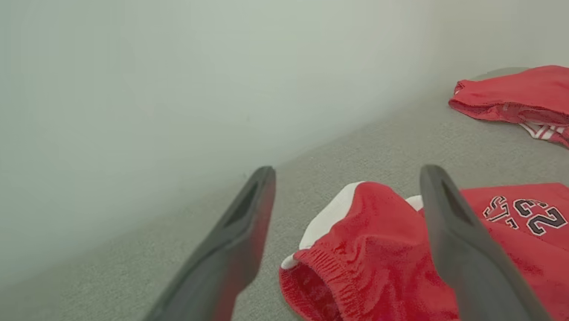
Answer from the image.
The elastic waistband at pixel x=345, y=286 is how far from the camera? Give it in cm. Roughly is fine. 23 cm
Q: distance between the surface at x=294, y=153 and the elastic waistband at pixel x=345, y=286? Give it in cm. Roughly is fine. 39 cm
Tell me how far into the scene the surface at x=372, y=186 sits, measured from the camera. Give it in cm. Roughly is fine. 27 cm
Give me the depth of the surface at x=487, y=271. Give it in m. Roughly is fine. 0.07 m
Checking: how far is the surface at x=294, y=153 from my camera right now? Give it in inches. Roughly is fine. 24 in
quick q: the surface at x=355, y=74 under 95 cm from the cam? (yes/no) Yes
